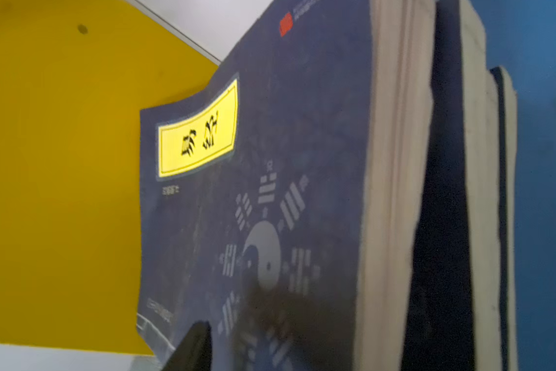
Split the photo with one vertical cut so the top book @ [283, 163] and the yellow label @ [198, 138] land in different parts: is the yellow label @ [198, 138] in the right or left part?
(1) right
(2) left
(2) left

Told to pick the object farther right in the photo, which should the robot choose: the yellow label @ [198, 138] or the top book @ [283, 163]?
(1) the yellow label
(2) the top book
(2) the top book

